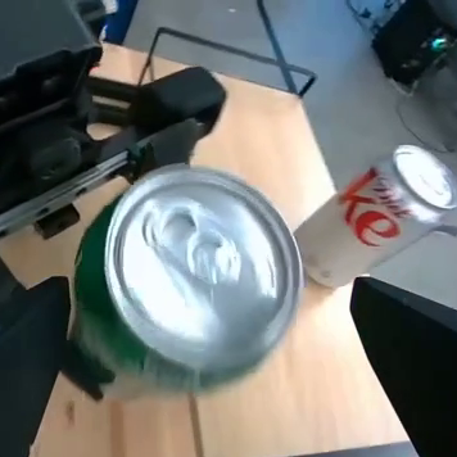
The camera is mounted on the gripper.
Does a tool sliding straight from the green soda can at x=189, y=271 to the Diet Coke can at x=388, y=209 move toward the image's right edge?
[A] no [B] yes
Answer: [B] yes
If a radar at the camera scanned the scene, which of the Diet Coke can at x=388, y=209 or the green soda can at x=189, y=271 would give the longer echo delay?
[A] the green soda can [B] the Diet Coke can
Answer: [B] the Diet Coke can
Suppose the Diet Coke can at x=388, y=209 gets nudged to the right in the picture; would it end up more centred?
[A] no [B] yes
Answer: [A] no
